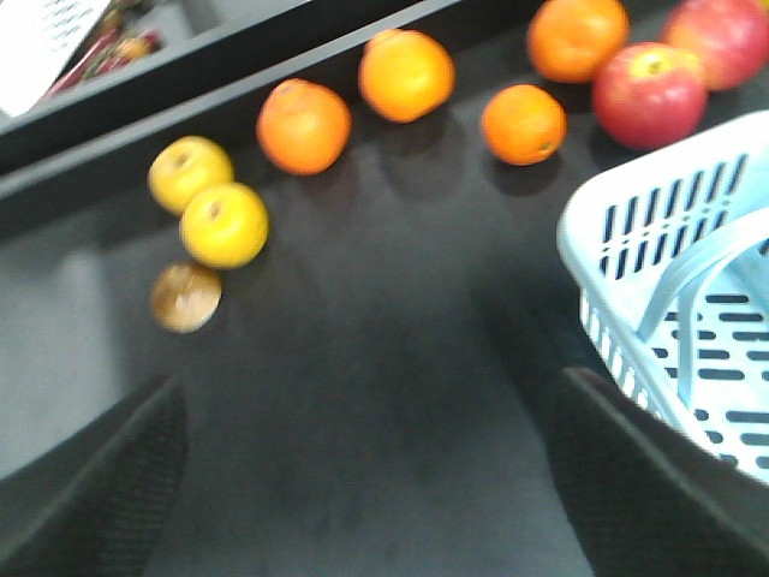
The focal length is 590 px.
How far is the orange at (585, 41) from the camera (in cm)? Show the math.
Real size: about 9.4 cm
Opposite edges: (528, 41), (626, 41)
Size in pixels = 626 - 528 = 98 px
Depth = focal length * real size / size in pixels = 590 * 9.4 / 98 = 56.6 cm
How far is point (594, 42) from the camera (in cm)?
58.2
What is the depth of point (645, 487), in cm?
8.5
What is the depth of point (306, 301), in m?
0.579
